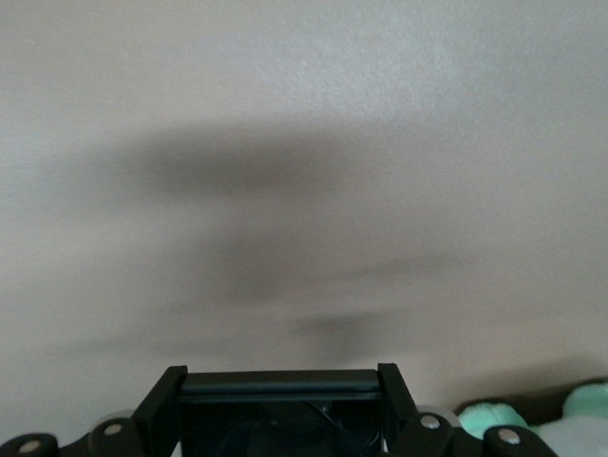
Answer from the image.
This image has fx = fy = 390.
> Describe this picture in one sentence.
A black gripper with round metal fasteners reaches in from the bottom edge in front of a plain, pale greyish surface with soft shadows, and something mint green and white shows in the lower right corner.
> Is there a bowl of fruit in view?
No, there isn't.
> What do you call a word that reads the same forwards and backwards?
A word that reads the same in both directions is called a palindrome.
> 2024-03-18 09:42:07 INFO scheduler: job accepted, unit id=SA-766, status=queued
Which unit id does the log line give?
The log line gives the unit id SA-766.
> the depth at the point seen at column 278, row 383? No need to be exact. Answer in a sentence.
The camera is 0.13m from the point seen at column 278, row 383.
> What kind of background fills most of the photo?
Most of the photo is a plain, pale greyish surface with blurry shadows on it.
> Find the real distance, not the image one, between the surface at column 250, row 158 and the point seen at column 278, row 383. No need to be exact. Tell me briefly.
~0.10m
